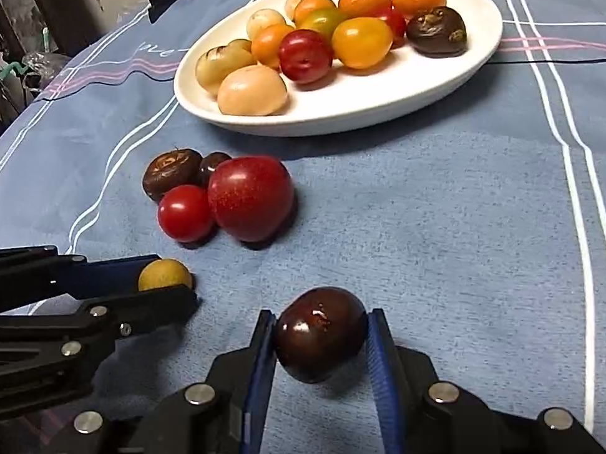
Which is longer, physically speaking: the red apple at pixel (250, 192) or the dark fruit at pixel (322, 330)?
red apple
For the dark fruit at pixel (322, 330) to reach the red apple, which vertical direction in the image does it need to move?
up
When the red apple is the comparison point, does the dark fruit at pixel (322, 330) sit closer to the camera or farther from it?
closer
